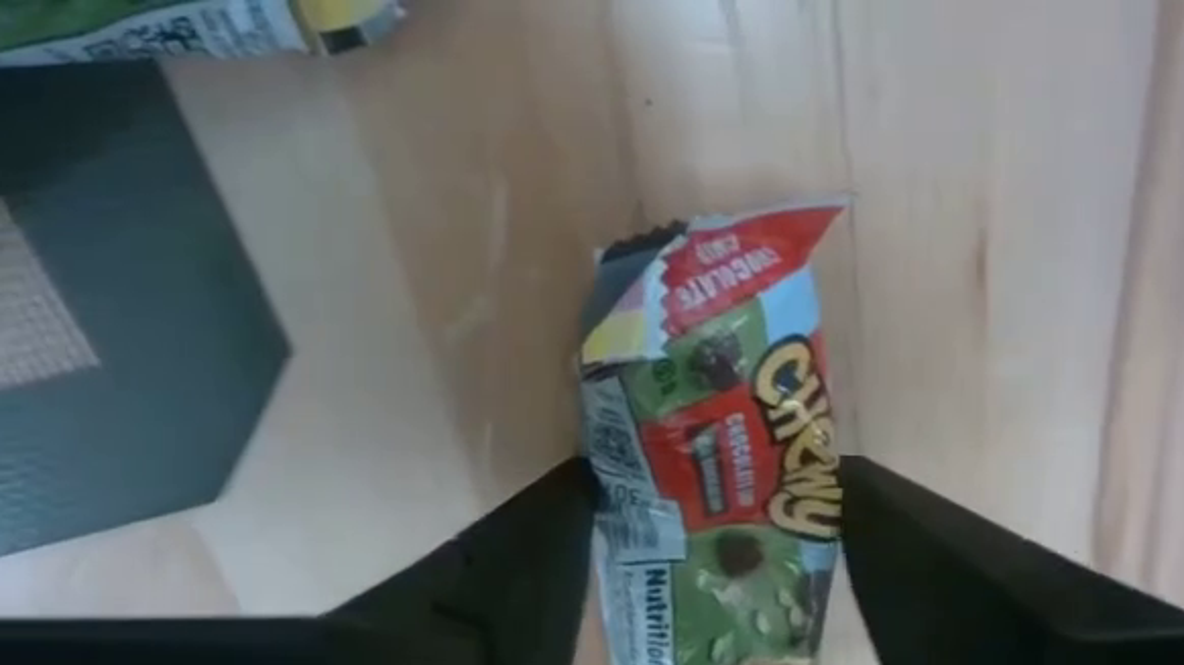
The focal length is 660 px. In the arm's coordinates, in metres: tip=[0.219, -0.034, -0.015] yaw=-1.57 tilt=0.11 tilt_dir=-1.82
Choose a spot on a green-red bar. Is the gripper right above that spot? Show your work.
Green-red bar: pixel (711, 531)
Where the gripper would land: (718, 482)
Error right in the picture ≈ -0.004 m
Error up in the picture ≈ 0.001 m
Picture right, in the arm's axes = (cos(yaw), sin(yaw)) = (cos(-1.57), sin(-1.57)) = (0.001, -1.000)
Picture up, in the arm's axes = (-sin(yaw), cos(yaw)) = (1.000, 0.001)
Move = error right * picture right + error up * picture up = -0.004 * (0.001, -1.000) + 0.001 * (1.000, 0.001) = (0.001, 0.004) m
Goal = tip + move = (0.219, -0.034) + (0.001, 0.004) = (0.220, -0.030) m
Distance to move = sqrt(0.001^2 + 0.004^2) = 0.004 m
Lined up (within 0.02 m)? 0.004 < 0.02, so yes
